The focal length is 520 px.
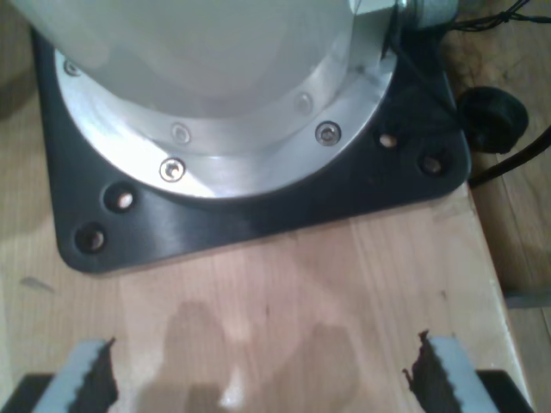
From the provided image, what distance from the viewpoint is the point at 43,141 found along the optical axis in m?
0.202

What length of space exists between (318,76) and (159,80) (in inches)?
2.16

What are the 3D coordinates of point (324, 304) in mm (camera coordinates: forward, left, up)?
(181, -16, -32)

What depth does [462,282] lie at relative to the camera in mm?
179

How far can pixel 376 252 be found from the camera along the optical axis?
183mm

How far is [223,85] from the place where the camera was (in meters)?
0.131

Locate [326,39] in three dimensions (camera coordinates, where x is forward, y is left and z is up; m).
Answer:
(0.140, -0.013, 0.045)

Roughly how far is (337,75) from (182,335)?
0.336 ft

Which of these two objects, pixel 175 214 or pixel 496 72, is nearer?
pixel 175 214

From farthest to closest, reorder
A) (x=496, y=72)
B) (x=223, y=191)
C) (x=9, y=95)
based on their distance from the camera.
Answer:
(x=496, y=72) → (x=9, y=95) → (x=223, y=191)

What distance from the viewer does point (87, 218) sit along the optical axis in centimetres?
18.9

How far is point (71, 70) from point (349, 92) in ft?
0.323

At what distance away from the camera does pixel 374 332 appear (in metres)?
0.178

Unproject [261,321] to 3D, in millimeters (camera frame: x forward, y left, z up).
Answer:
(181, 5, -38)

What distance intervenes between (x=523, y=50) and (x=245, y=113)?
0.952 metres

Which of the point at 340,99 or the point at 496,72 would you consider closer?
the point at 340,99

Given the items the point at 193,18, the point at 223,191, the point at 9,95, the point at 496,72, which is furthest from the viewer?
the point at 496,72

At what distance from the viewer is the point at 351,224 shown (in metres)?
0.186

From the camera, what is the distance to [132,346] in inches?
7.20

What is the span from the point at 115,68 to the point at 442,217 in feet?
0.392

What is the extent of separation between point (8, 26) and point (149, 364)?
147 mm

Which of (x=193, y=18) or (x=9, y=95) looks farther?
(x=9, y=95)

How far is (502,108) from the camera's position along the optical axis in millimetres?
180
